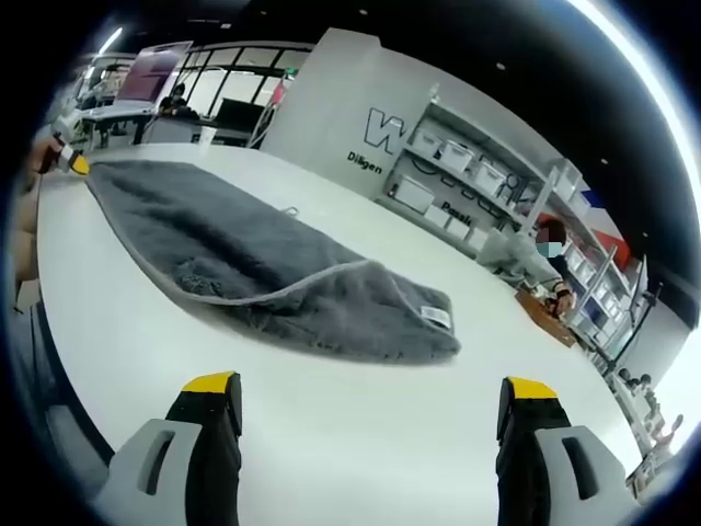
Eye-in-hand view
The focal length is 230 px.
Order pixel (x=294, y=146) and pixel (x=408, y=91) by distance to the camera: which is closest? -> pixel (x=408, y=91)
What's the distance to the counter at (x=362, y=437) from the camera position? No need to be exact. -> 5 in
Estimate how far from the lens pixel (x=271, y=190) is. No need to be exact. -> 21 in
